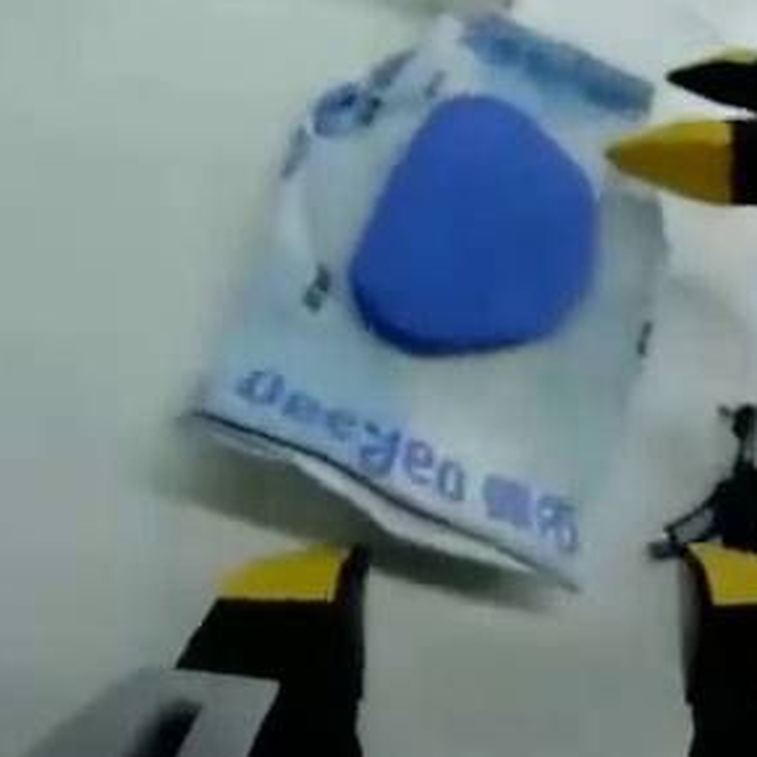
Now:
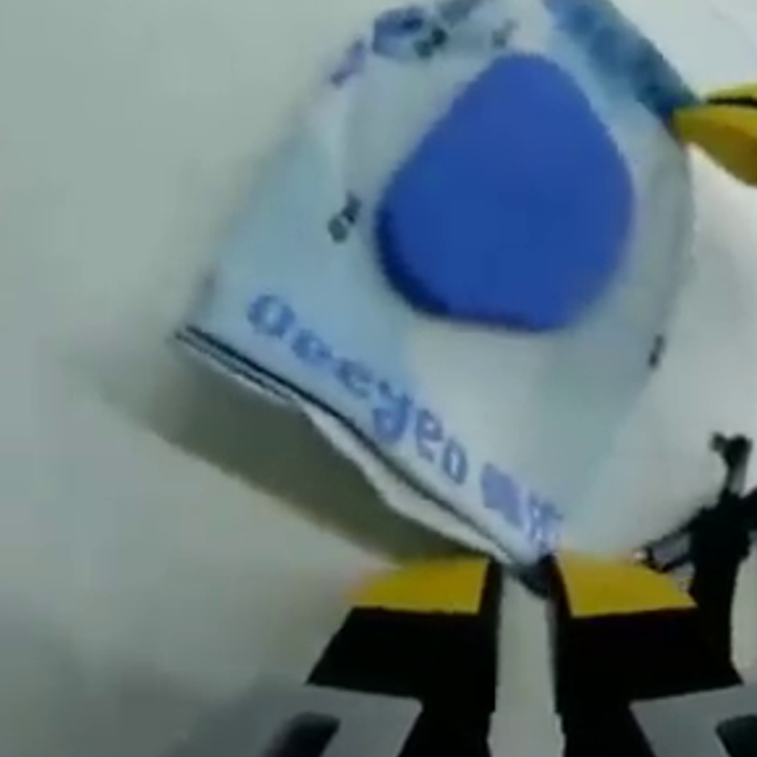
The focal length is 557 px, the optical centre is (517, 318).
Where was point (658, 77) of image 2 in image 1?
[597, 78]
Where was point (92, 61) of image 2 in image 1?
[80, 193]
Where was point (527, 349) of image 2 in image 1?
[513, 366]
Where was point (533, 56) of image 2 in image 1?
[468, 96]
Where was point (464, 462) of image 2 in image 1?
[462, 480]
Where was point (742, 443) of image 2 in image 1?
[750, 411]
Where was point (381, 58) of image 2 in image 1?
[324, 139]
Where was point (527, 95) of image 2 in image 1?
[471, 132]
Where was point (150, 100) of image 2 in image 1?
[137, 218]
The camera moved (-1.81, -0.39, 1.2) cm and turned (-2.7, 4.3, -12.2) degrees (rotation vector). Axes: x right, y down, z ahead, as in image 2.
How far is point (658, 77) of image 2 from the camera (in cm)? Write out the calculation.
Match in image 1: (597, 78)
Lens distortion: too large to triangulate
Estimated depth ≈ 21.4 cm
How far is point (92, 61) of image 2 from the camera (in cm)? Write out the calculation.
Match in image 1: (80, 193)
Lens distortion: too large to triangulate
Estimated depth ≈ 10.2 cm
